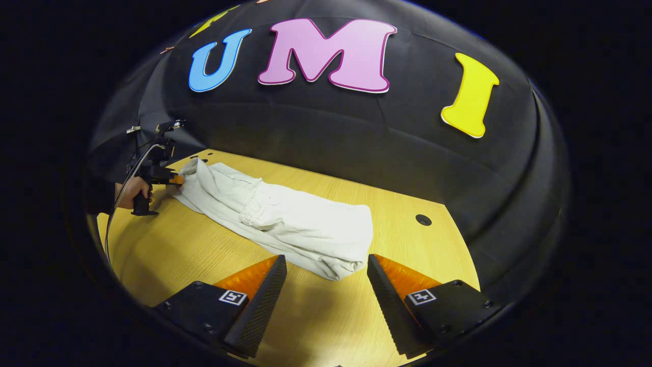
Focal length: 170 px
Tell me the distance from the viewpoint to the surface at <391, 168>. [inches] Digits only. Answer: 18.7
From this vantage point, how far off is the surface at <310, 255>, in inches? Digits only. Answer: 10.6
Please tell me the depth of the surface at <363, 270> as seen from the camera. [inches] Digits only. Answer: 10.4
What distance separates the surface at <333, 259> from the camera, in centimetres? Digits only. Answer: 26.0
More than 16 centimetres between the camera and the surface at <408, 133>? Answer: Yes.
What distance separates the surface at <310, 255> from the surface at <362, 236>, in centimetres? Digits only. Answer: 10.5
